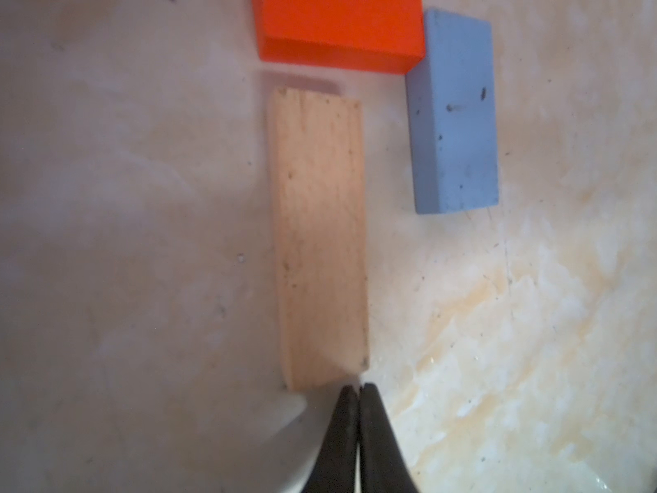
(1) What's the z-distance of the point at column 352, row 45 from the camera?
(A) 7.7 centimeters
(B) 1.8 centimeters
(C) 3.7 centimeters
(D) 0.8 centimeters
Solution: A
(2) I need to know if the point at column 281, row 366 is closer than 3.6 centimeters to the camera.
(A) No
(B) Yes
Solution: A
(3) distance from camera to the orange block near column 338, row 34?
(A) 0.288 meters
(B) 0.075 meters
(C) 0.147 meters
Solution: B
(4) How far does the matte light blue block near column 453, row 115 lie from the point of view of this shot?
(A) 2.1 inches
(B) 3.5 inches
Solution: B
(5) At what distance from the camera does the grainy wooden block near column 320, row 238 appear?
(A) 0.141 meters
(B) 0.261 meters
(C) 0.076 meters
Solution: C
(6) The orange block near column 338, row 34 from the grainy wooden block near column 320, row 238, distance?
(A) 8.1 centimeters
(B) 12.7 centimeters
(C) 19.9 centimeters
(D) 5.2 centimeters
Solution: D
